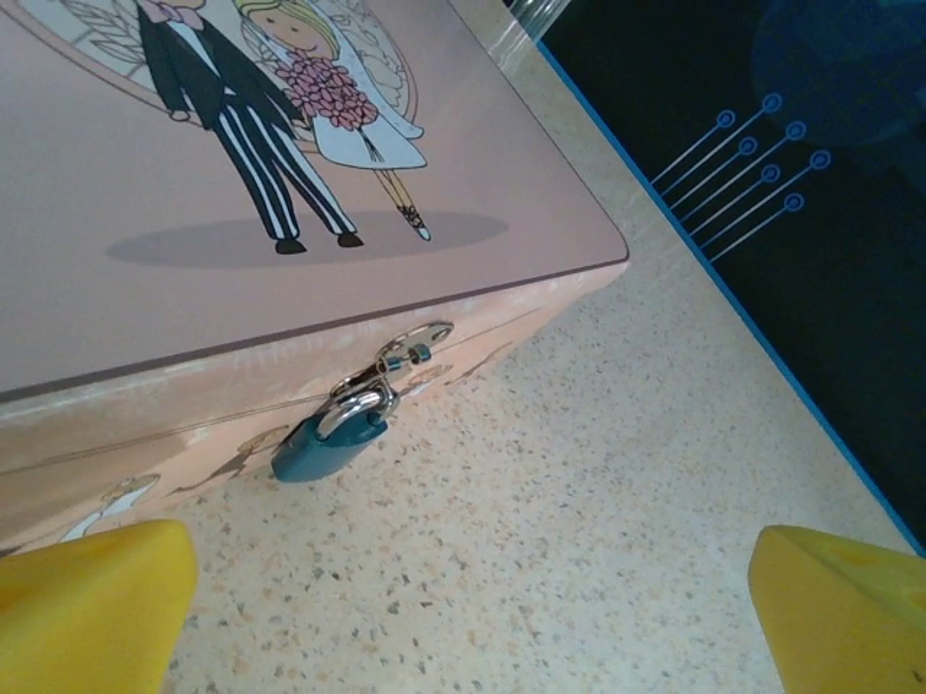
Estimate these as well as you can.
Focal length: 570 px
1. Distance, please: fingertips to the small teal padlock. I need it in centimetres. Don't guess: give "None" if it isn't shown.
approx. 6.2 centimetres
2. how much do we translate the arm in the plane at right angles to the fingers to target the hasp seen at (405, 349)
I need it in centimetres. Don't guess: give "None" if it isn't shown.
left 1.5 centimetres, up 1.4 centimetres
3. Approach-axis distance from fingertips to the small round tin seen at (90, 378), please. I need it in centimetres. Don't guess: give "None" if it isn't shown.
None
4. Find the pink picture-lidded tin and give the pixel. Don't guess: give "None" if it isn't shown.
(290, 304)
